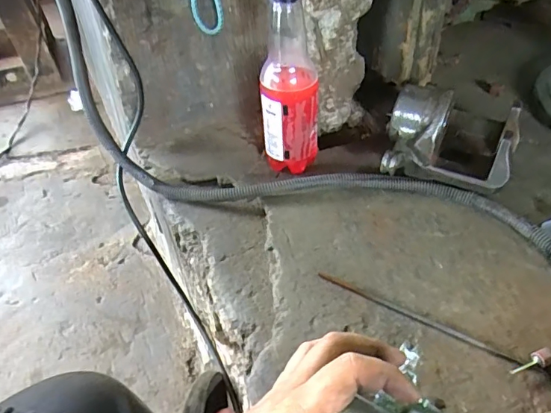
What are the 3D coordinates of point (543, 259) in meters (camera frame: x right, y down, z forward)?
(0.235, 0.047, 0.419)

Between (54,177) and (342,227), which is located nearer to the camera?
(342,227)

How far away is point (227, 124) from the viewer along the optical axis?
586mm

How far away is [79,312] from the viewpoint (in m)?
0.668

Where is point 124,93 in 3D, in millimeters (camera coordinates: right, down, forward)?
(-168, -126, 532)

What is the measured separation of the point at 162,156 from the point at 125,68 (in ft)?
0.357

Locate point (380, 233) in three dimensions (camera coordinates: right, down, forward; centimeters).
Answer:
(9.9, 2.6, 45.2)

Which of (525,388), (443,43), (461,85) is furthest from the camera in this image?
(443,43)

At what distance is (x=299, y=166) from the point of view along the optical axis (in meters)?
0.510

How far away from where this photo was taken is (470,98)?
0.637 meters

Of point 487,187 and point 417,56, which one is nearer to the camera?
point 487,187

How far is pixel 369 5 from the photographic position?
52.4 cm

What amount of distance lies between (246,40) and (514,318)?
0.391 metres

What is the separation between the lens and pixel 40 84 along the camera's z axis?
1189 mm

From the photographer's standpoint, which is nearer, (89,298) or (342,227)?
(342,227)

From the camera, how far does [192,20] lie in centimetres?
51.5

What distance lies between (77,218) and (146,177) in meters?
0.357

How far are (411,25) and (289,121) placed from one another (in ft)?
0.621

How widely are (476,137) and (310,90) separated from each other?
0.680ft

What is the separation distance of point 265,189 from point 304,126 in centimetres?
7.6

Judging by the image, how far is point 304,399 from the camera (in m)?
0.244

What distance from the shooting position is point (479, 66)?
2.288 ft

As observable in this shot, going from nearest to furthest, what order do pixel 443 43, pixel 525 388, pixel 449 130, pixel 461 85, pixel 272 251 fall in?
pixel 525 388, pixel 272 251, pixel 449 130, pixel 461 85, pixel 443 43
